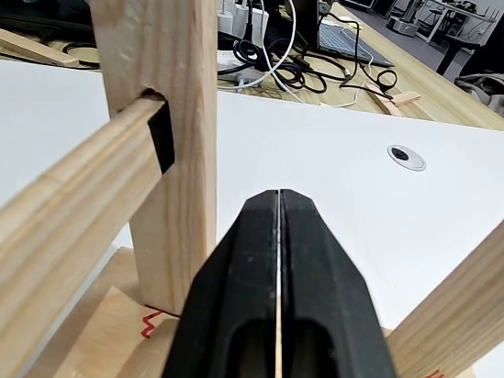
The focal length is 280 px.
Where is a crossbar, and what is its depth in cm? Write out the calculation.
Pixel: (71, 200)
Opposite edges: (5, 204), (95, 265)
Size in the image = sqrt((95 - 5)^2 + (265 - 204)^2) = 109 px
Real size: about 2.3 cm
Distance from the camera = focal length * real size / size in the image = 280 * 2.3 / 109 = 5.9 cm
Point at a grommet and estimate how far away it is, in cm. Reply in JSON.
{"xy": [404, 154], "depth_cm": 41.4}
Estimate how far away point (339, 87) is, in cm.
57.1
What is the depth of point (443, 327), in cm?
12.6
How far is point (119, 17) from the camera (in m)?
0.081
